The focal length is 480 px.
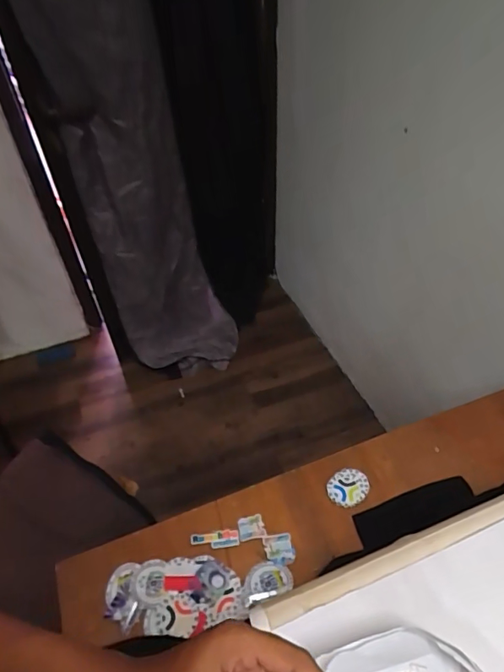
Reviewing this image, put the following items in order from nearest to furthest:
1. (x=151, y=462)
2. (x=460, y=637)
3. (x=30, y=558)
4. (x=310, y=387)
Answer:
(x=460, y=637), (x=30, y=558), (x=151, y=462), (x=310, y=387)

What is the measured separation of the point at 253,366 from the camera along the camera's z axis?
1.959 m

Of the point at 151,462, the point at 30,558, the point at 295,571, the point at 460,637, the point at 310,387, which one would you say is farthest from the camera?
the point at 310,387

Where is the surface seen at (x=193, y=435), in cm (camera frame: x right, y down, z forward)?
(-21.4, 36.5, 174.3)

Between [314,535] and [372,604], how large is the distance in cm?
21.1

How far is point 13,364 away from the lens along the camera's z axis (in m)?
2.007

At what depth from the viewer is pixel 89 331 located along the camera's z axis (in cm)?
212.0

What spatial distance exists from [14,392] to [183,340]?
69.6cm

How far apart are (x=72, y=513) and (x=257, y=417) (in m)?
0.857

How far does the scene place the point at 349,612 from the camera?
495 millimetres

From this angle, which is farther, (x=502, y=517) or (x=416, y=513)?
(x=416, y=513)

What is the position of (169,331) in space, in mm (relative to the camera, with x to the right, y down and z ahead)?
(-337, -18, 1944)

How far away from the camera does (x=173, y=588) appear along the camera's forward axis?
2.165 ft

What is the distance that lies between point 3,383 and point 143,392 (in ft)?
1.882

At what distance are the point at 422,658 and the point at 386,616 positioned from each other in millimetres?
48

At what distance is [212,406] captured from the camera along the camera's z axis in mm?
1854

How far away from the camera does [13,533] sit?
1010 millimetres

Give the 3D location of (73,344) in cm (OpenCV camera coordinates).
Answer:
(-80.1, 4.1, 214.7)

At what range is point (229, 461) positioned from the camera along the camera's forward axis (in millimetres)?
1700

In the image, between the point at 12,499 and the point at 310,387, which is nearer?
the point at 12,499

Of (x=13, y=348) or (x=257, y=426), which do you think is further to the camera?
(x=13, y=348)

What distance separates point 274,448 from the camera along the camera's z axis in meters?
1.718

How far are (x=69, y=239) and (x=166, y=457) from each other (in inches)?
33.38
